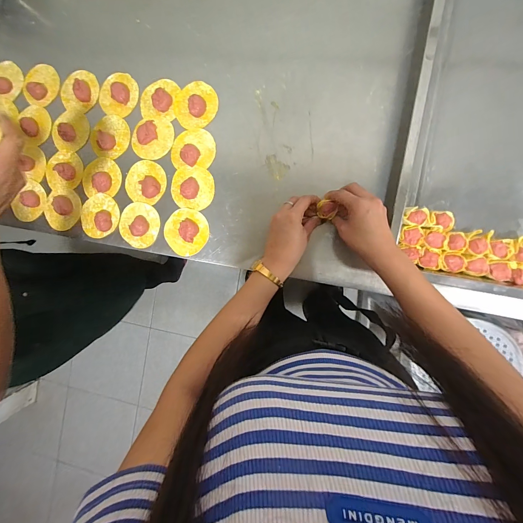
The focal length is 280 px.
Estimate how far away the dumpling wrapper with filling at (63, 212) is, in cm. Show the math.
Opposite edges: (62, 189), (62, 231)
Physical span: about 8.3 cm
Span in pixels = 231 - 189 = 42 px
Distance = focal length * physical span / span in pixels = 280 * 8.3 / 42 = 55.3 cm
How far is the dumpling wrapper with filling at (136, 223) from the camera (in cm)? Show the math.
Opposite edges: (139, 202), (139, 249)
Physical span: about 8.9 cm
Span in pixels = 249 - 202 = 47 px
Distance = focal length * physical span / span in pixels = 280 * 8.9 / 47 = 53.0 cm
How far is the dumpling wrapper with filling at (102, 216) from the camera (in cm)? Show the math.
Opposite edges: (99, 193), (99, 238)
Physical span: about 8.9 cm
Span in pixels = 238 - 193 = 45 px
Distance = focal length * physical span / span in pixels = 280 * 8.9 / 45 = 55.4 cm
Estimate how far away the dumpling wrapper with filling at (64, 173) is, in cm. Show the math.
Opposite edges: (45, 170), (83, 170)
Physical span: about 7.4 cm
Span in pixels = 83 - 45 = 38 px
Distance = focal length * physical span / span in pixels = 280 * 7.4 / 38 = 54.5 cm
